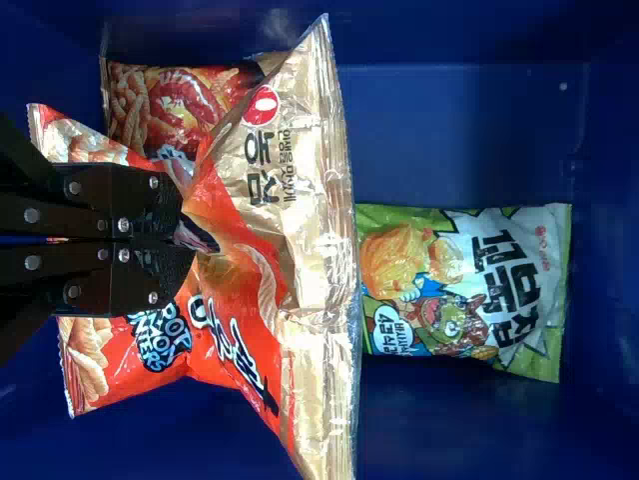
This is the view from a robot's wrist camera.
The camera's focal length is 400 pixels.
Along the viewing direction, how far away is the surface at (361, 183)?
Answer:
Looks like 24.1 cm.
Less than 10 cm between the lens and the surface at (360, 142)?
Answer:
no
Can you estimate how far the surface at (360, 142) is from the surface at (361, 183)?
Answer:
Looks like 2.5 cm.
Quick one: depth of the surface at (344, 72)?
Answer:
23.9 cm or so.
